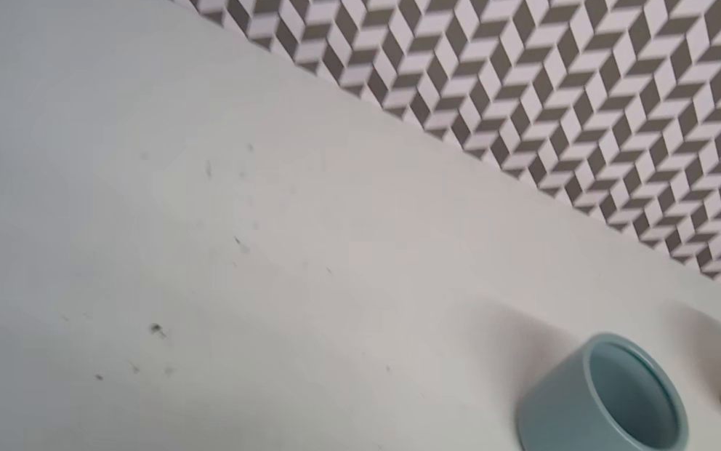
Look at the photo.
[request] From this vantage point, how far off is the point at (650, 0)? Tell me briefly.
[reply] 43.5 cm or so.
[request] What's the range from the camera to the point at (211, 44)? Tell me briefly.
[reply] Close to 47.8 cm.
[request] farther from camera: the point at (698, 116) than the point at (240, 254)? Write 1 for yes and 0 for no.
[reply] 1
[request] Range to the point at (520, 58)? Answer in a sentence.
[reply] The depth is 48.4 cm.
[request] Checking: how far is the point at (278, 155) from my camera right now? Tell me briefly.
[reply] Roughly 40.9 cm from the viewpoint.
